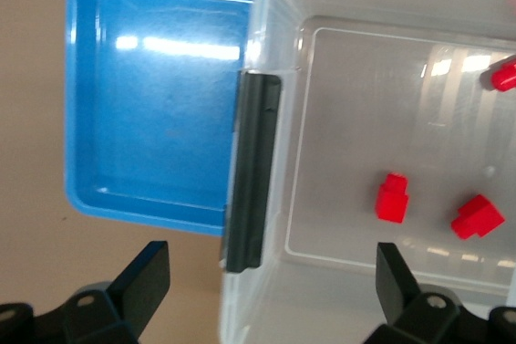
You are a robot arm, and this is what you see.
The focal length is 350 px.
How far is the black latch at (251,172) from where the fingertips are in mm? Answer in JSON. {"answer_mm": 147}
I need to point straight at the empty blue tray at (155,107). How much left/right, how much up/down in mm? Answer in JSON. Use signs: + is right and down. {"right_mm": -181, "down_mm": -64}
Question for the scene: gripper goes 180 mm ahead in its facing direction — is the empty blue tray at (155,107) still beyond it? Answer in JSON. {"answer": true}
